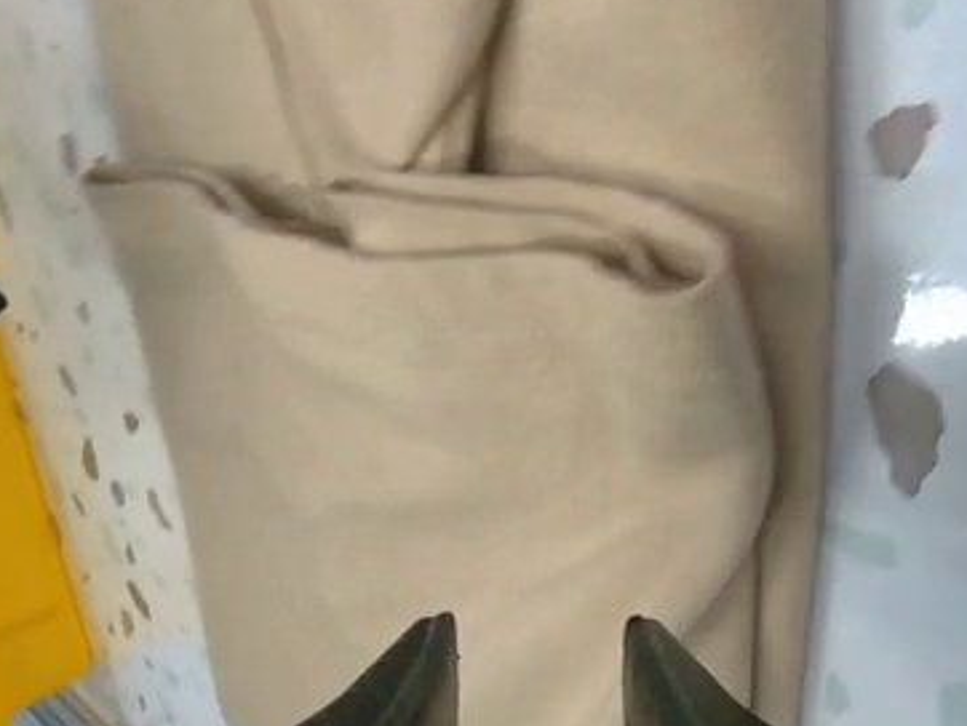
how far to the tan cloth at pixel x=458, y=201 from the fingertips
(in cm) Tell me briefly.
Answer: Around 8.8 cm, I'd say.
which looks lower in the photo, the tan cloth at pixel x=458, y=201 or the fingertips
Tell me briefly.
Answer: In the photo, the fingertips appear lower than the tan cloth at pixel x=458, y=201.
